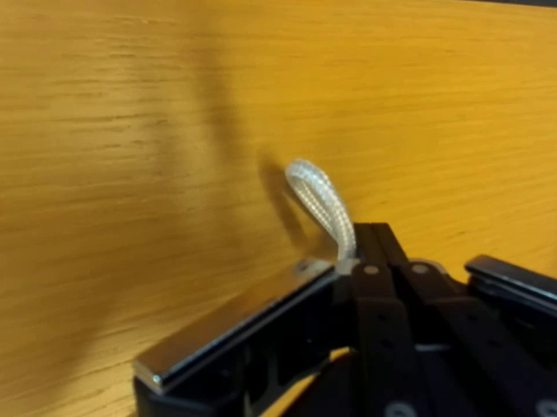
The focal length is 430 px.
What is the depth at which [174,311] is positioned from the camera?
150mm

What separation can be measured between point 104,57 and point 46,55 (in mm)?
16

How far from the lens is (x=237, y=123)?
0.516ft

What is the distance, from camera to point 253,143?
160mm

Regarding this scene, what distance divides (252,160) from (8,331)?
93 mm

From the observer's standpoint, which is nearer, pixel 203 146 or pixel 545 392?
pixel 545 392

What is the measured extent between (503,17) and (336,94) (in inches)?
4.66

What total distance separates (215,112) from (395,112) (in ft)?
0.276

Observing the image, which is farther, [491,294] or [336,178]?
[336,178]

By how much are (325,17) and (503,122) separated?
0.384 feet

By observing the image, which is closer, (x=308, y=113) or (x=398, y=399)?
(x=398, y=399)

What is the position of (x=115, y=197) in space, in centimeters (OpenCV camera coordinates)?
(-5.2, -0.4, 14.0)

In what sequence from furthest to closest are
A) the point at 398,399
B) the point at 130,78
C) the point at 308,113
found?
the point at 308,113, the point at 130,78, the point at 398,399

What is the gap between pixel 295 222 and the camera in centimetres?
16.9

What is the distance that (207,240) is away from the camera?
0.154m

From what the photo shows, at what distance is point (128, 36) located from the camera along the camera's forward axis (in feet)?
0.461

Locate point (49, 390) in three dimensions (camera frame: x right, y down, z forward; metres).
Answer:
(-0.070, 0.056, 0.134)

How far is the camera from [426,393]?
71 millimetres

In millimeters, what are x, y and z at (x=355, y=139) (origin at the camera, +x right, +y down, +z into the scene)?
(33, -29, 180)

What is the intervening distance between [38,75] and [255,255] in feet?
0.297

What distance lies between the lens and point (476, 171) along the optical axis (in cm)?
21.3

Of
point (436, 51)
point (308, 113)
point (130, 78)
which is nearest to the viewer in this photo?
point (130, 78)

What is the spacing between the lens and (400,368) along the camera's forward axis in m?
0.077
